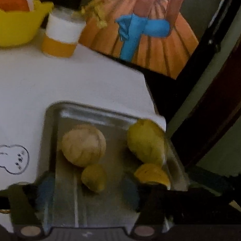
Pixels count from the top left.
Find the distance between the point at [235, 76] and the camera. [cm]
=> 78.3 cm
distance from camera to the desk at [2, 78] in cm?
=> 27.6 cm
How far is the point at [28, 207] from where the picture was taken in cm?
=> 6.8 cm
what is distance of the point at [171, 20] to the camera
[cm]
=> 77.5 cm
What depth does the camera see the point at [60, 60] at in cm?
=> 40.2 cm
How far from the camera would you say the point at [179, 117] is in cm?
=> 114.6 cm
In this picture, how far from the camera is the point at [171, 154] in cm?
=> 30.0 cm
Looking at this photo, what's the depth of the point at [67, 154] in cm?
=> 20.5 cm
